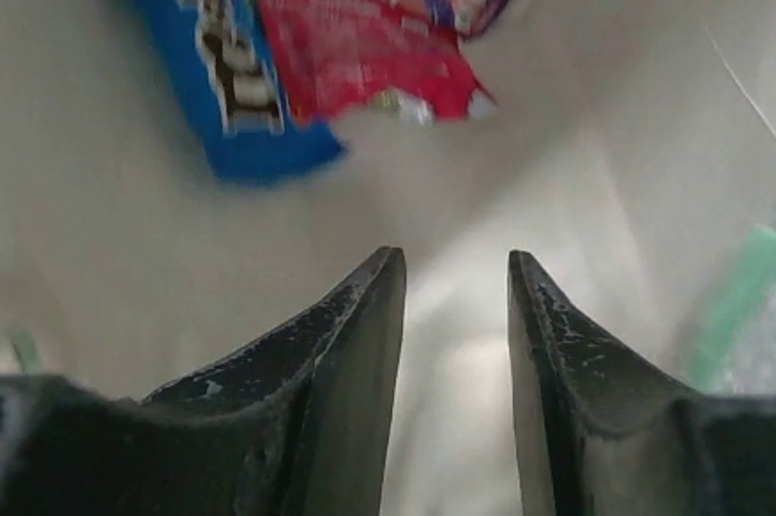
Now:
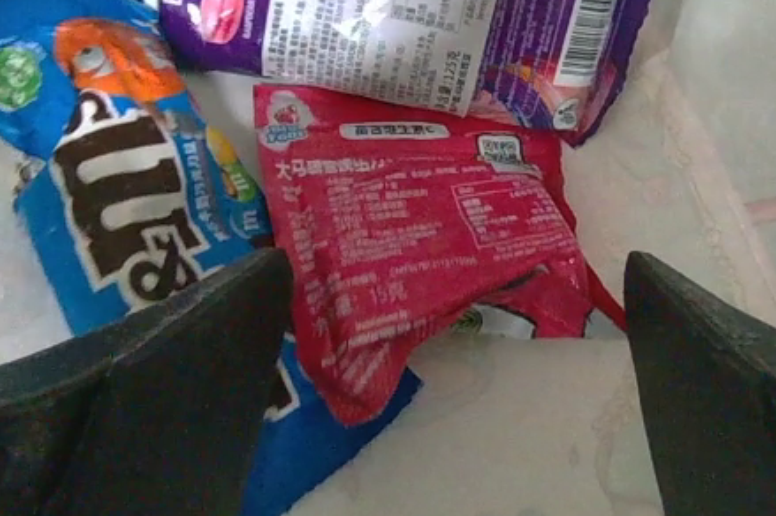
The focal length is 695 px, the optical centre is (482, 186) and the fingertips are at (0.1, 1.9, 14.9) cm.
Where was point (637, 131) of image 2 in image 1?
[508, 38]
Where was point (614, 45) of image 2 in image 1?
out of view
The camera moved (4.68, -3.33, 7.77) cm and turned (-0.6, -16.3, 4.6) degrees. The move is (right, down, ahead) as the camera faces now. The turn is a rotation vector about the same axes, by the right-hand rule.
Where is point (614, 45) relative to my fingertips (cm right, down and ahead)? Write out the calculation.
In image 1: out of view, so can't triangulate
Estimated depth ≈ 21.4 cm
Right of the camera = (x - centre x) · depth / focal length = (614 - 482) · 21.4 / 695 = 4.1 cm
Down from the camera = (y - centre y) · depth / focal length = (45 - 186) · 21.4 / 695 = -4.3 cm
Offset = (right, down, depth) - fingertips = (4.1, -4.3, 21.4) - (0.1, 1.9, 14.9) = (4.0, -6.2, 6.5) cm
Between the fingers? no
